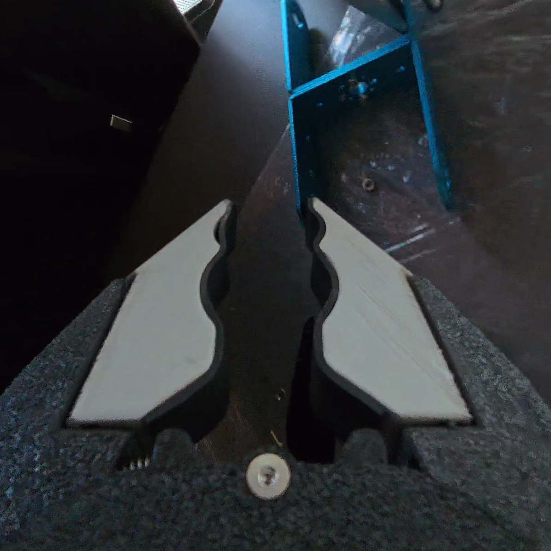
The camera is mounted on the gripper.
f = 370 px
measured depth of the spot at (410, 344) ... 7.8 cm
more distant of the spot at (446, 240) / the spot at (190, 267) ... The spot at (446, 240)
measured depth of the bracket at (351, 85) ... 15.5 cm
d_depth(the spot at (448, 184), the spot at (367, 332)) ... 5.6 cm
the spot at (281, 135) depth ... 19.1 cm
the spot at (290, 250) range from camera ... 18.0 cm
